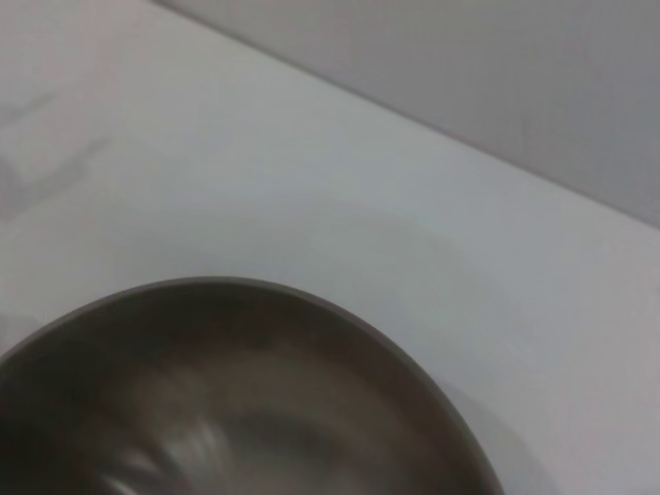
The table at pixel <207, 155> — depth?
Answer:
approximately 42.5 centimetres
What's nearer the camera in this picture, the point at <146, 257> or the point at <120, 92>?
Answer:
the point at <146, 257>
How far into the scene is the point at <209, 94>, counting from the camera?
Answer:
approximately 45.4 centimetres
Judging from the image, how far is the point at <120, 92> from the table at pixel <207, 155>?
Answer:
approximately 9.1 centimetres
